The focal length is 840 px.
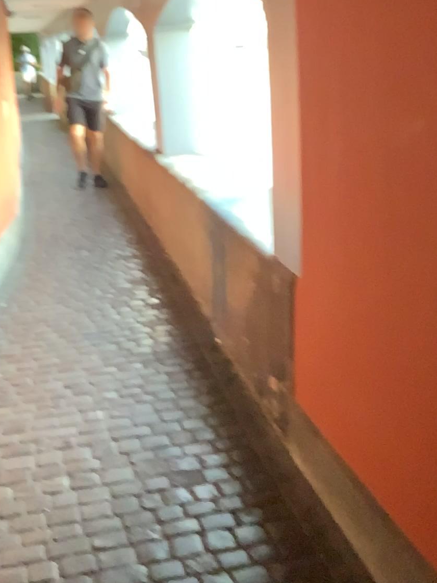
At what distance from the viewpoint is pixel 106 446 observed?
2994 mm

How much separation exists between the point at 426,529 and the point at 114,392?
1795 mm

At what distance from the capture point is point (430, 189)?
1.71 m

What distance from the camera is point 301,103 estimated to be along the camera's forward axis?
8.08 ft

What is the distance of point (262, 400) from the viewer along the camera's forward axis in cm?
319

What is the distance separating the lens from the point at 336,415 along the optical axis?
7.98 feet

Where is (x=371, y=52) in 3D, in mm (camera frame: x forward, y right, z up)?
(1902, 348, 541)

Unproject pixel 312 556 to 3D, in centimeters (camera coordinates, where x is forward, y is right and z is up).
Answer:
(232, 26, -73)

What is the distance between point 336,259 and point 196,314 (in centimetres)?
207

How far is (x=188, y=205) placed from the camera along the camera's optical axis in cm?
469

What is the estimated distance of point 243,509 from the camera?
8.39ft

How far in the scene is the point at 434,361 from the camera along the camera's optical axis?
5.85 ft

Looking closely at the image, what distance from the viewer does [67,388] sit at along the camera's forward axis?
3.51 metres

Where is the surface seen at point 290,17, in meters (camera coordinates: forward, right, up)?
(2.47, 0.21, 0.81)
